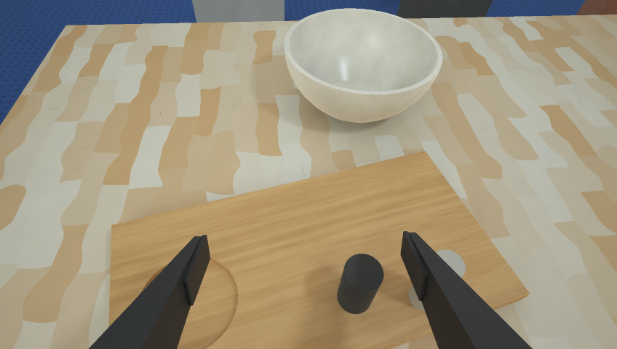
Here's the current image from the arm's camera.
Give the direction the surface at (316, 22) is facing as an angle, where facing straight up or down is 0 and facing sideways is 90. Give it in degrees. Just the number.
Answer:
84
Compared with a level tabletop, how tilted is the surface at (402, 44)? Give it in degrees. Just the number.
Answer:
69
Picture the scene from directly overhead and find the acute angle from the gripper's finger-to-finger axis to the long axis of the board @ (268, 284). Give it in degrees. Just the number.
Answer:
17
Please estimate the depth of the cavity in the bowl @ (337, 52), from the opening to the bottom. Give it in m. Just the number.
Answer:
0.05
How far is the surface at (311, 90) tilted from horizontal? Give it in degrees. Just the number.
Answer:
78
